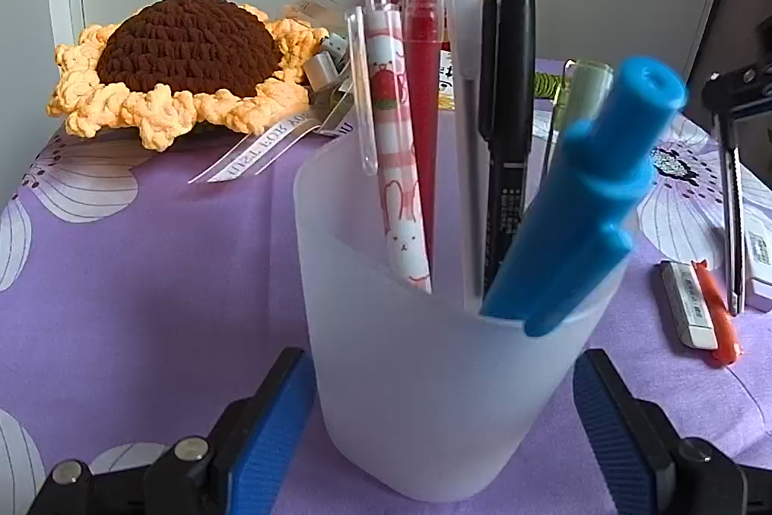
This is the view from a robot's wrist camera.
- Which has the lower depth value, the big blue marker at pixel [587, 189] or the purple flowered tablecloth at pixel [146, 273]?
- the big blue marker
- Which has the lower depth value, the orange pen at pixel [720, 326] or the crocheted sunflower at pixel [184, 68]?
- the orange pen
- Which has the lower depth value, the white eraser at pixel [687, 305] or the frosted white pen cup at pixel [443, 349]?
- the frosted white pen cup
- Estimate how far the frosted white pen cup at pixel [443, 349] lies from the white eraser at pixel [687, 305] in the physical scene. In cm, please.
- 17cm
